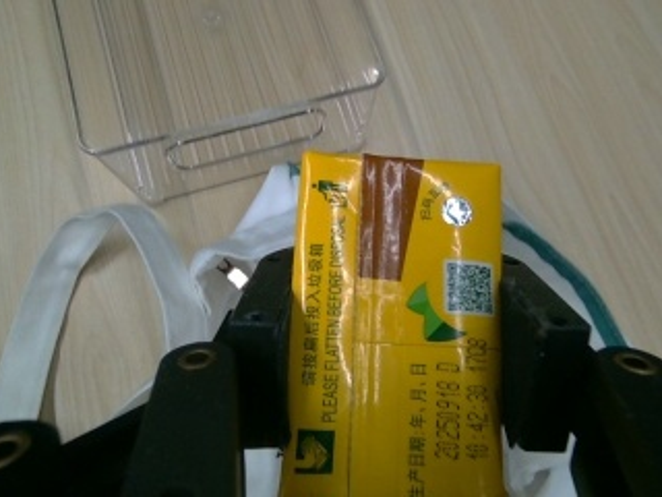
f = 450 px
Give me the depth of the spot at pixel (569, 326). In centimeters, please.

6.2 cm, roughly.

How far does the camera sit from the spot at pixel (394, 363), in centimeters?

6.9 cm.

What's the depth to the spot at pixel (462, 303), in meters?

Roughly 0.072 m from the viewpoint.

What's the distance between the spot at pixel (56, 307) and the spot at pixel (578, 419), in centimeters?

My estimate is 28.2 cm.

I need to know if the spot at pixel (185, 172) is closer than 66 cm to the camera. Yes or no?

Yes

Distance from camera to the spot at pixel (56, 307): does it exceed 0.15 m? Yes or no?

Yes

